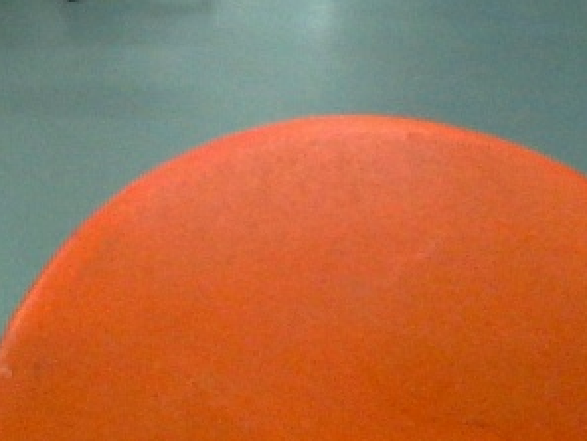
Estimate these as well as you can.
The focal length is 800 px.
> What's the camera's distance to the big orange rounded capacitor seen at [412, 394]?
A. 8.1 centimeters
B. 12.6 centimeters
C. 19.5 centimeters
A. 8.1 centimeters
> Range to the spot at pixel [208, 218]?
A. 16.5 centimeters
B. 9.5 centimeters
B. 9.5 centimeters
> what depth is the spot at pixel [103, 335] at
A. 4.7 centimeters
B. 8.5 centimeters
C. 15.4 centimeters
B. 8.5 centimeters
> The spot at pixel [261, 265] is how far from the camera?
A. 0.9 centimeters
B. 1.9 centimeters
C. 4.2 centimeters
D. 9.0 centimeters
D. 9.0 centimeters
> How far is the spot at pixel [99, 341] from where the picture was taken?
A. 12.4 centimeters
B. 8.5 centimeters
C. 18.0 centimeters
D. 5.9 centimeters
B. 8.5 centimeters
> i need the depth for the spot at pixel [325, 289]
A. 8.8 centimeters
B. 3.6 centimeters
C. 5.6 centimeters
A. 8.8 centimeters
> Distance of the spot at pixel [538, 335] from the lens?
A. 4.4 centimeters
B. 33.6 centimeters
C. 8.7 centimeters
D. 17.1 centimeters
C. 8.7 centimeters
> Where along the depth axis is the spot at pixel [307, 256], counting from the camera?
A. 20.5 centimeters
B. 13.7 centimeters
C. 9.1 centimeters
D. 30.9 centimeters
C. 9.1 centimeters
